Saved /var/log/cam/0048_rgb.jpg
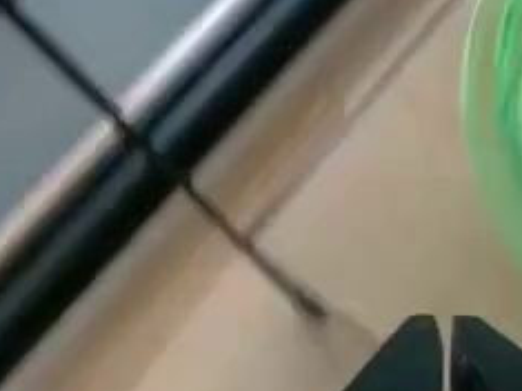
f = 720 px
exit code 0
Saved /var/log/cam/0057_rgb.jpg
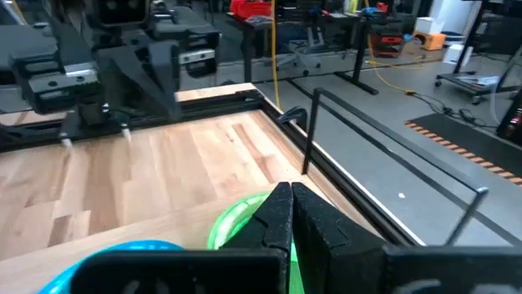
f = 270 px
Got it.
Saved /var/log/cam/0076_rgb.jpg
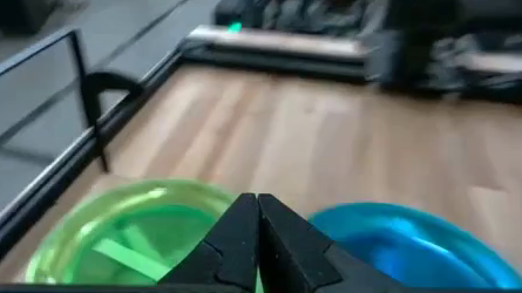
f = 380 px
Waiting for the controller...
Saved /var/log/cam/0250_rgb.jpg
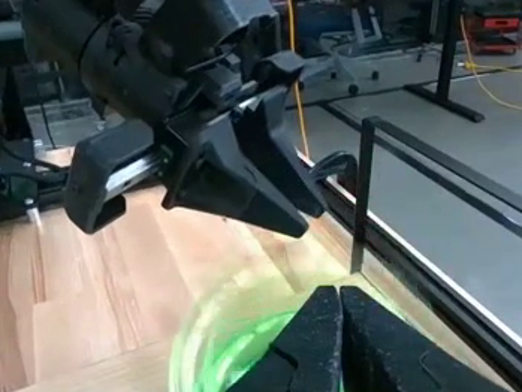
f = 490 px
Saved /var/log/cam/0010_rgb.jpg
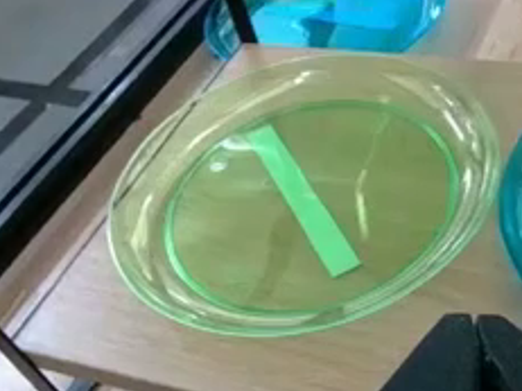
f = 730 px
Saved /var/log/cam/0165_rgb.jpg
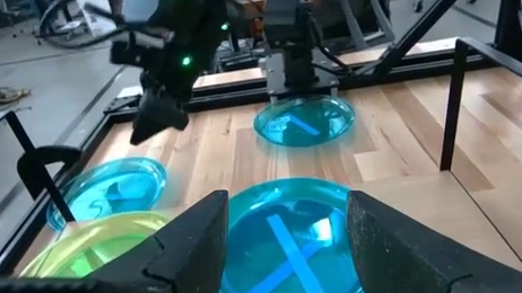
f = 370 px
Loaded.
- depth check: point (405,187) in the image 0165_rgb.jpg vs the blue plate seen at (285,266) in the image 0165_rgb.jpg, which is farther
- point (405,187) in the image 0165_rgb.jpg
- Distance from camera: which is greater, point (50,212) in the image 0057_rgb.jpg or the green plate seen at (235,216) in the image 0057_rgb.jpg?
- point (50,212) in the image 0057_rgb.jpg
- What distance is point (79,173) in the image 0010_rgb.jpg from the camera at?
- 43.0 cm
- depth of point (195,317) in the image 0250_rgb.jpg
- 42.4 cm
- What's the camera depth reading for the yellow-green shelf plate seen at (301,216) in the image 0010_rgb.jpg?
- 30.0 cm
